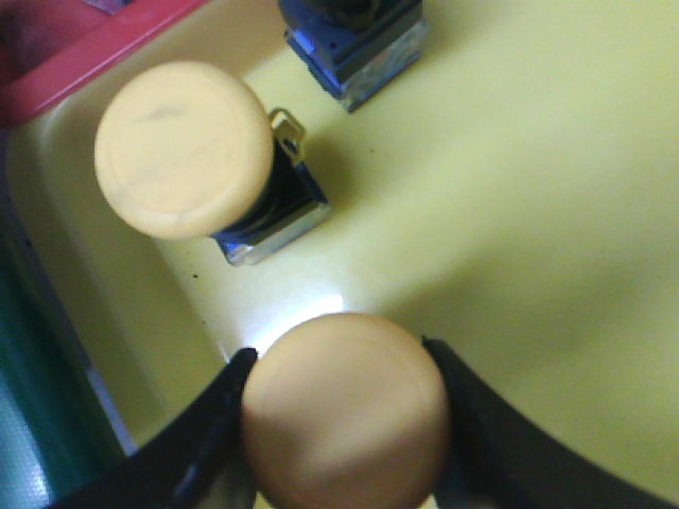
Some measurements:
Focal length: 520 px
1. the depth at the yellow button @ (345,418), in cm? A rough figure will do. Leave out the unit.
9
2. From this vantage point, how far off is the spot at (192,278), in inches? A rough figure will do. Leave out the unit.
7
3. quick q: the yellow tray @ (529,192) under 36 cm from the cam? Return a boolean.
True
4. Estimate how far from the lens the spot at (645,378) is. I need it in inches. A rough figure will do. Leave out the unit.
6
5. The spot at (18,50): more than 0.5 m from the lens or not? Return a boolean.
False
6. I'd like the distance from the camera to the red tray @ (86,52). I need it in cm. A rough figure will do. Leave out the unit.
16
